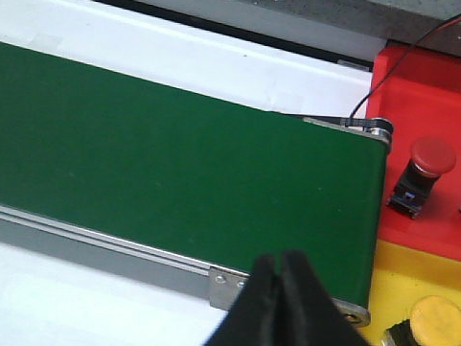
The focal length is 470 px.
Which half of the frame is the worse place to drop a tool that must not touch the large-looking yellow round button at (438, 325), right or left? right
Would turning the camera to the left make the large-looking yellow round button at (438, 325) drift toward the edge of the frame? yes
